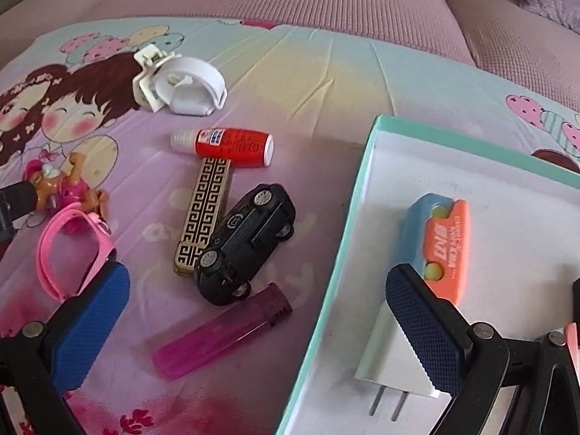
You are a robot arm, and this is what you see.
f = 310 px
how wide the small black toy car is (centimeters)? 3.3 cm
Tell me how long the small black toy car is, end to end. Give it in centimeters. 7.2 cm
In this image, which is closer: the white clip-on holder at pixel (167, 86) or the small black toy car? the small black toy car
